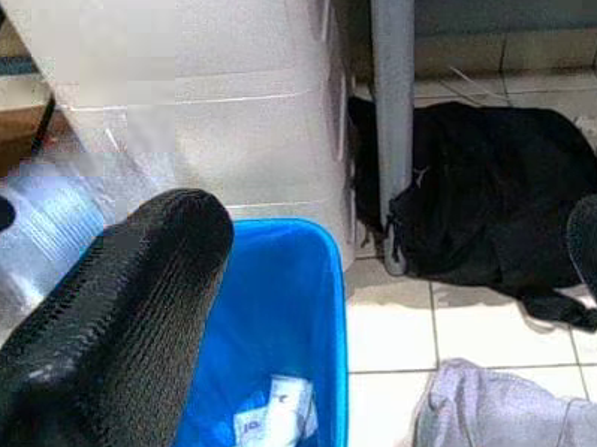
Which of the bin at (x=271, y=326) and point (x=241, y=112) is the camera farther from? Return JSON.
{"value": "bin at (x=271, y=326)"}
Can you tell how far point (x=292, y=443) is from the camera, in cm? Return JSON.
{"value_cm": 77.2}
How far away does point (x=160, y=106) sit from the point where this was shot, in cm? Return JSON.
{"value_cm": 63.8}
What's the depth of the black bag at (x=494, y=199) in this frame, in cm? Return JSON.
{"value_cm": 83.5}
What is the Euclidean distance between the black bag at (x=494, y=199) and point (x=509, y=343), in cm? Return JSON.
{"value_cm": 19.8}
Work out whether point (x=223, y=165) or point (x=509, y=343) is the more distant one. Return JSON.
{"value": "point (x=509, y=343)"}
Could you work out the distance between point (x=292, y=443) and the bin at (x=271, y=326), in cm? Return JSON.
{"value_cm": 14.8}
